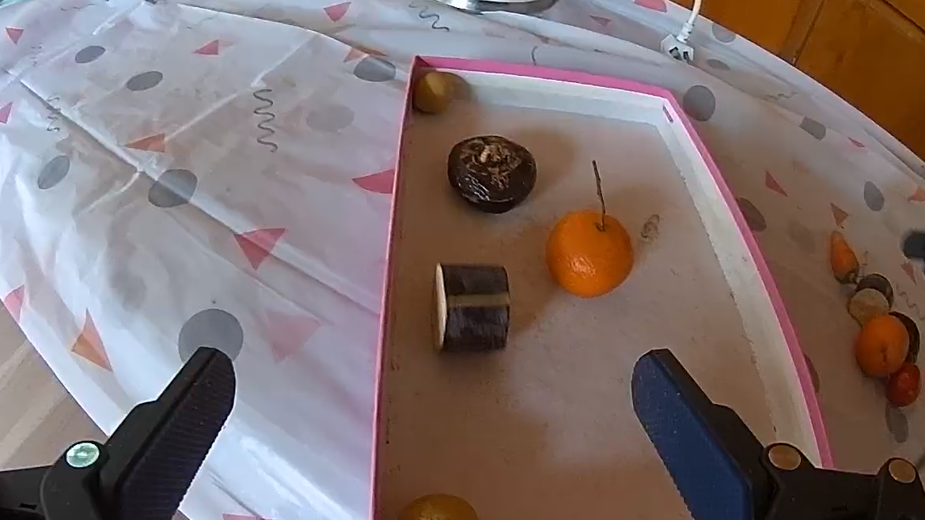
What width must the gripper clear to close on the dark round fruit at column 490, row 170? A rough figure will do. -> Roughly 5 cm.
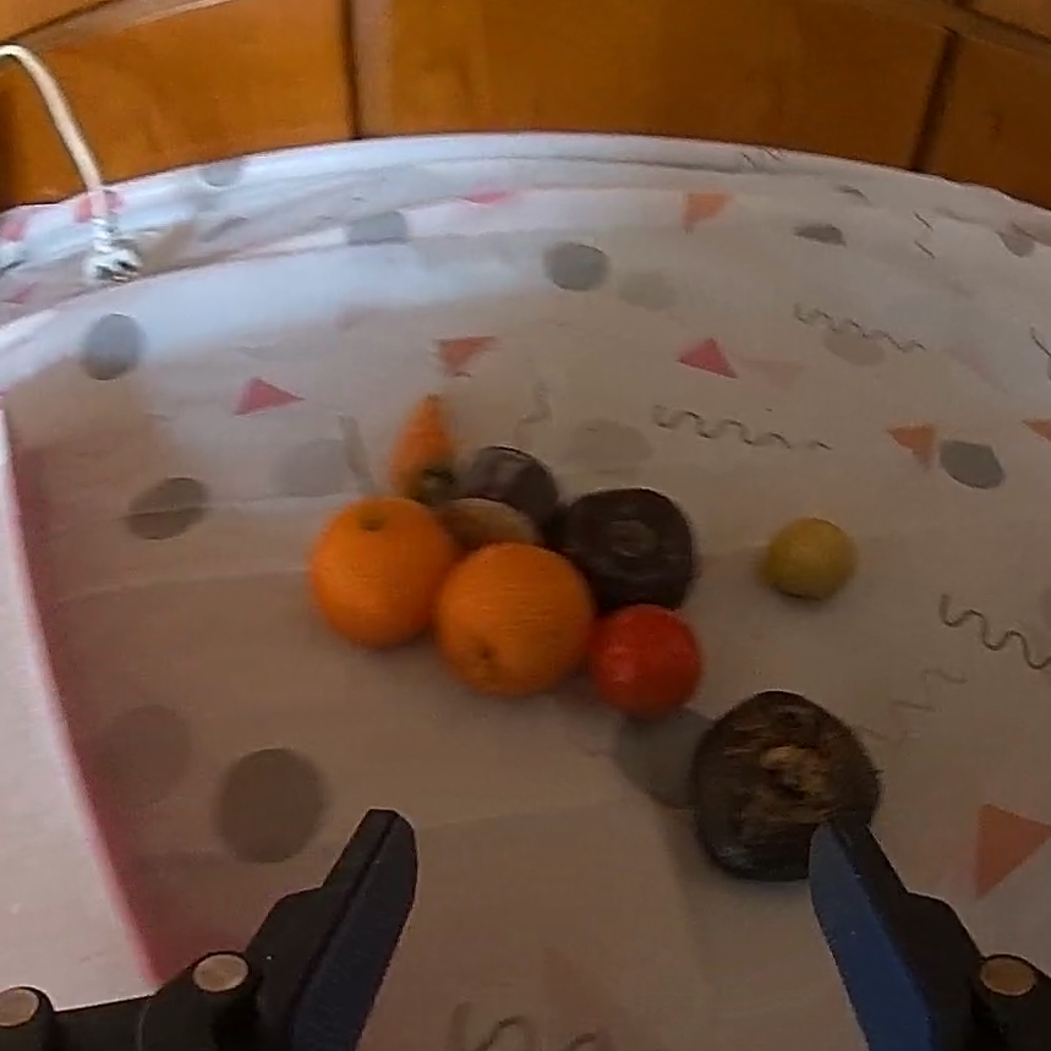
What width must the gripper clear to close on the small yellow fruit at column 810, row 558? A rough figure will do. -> Roughly 3 cm.
